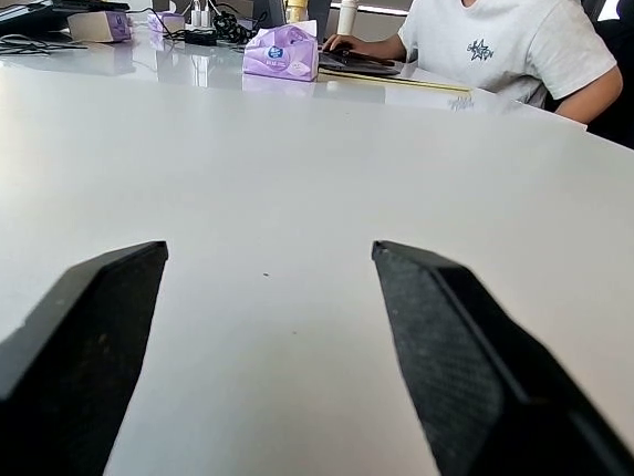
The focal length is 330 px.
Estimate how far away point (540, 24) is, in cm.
70.8
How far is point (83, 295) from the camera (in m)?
0.06
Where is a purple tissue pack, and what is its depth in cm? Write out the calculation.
Location: (283, 52)
Edges: (247, 46), (317, 55)
Size in pixels = sqrt((317 - 247)^2 + (55 - 46)^2) = 71 px
Actual size ≈ 11.4 cm
Depth = focal length * actual size / size in pixels = 330 * 11.4 / 71 = 53.0 cm
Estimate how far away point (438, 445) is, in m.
0.07
